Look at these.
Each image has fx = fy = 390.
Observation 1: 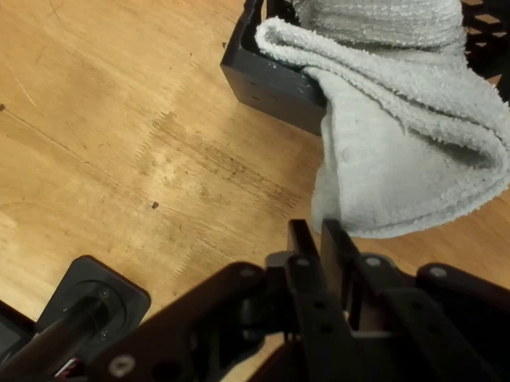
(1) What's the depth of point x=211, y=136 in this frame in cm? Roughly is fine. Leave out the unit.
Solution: 32
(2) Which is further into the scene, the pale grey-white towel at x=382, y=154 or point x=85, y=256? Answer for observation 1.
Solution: point x=85, y=256
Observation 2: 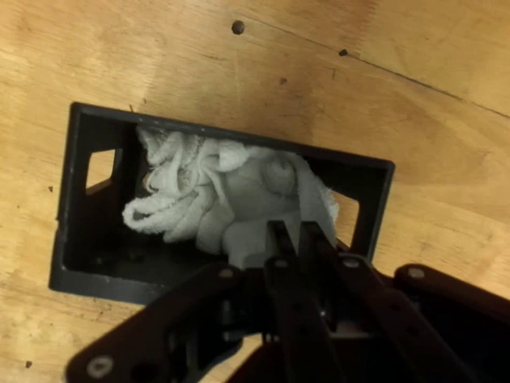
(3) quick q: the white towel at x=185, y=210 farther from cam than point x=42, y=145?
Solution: no
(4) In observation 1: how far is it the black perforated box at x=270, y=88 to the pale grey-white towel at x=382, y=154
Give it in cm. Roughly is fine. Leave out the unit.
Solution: 6
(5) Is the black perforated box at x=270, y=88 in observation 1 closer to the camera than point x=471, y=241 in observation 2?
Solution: yes
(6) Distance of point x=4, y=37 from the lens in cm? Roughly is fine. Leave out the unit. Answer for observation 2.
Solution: 26
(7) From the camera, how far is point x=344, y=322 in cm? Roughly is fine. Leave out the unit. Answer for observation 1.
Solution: 9
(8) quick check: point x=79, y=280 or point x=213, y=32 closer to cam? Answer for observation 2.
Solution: point x=79, y=280
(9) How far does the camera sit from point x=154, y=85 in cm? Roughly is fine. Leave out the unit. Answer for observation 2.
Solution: 28
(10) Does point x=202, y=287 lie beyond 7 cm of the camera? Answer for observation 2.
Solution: yes
